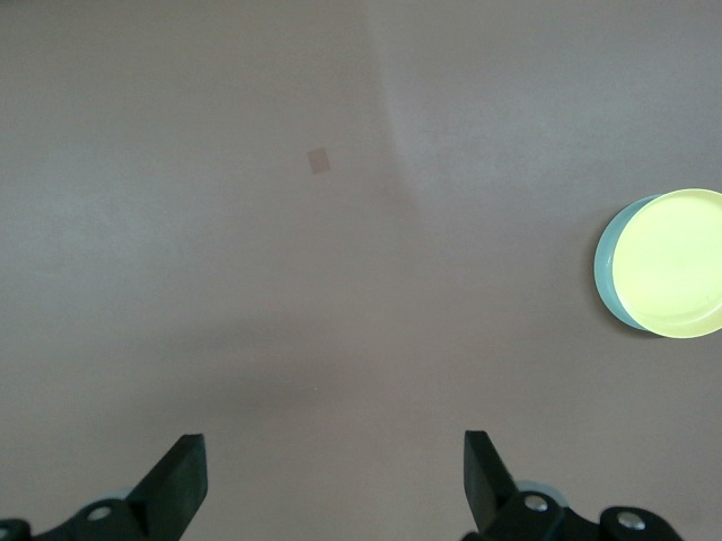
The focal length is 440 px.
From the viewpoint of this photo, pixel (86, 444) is 62 cm away.
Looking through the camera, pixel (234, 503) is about 62 cm away.
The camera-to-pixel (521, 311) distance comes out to 58 cm.
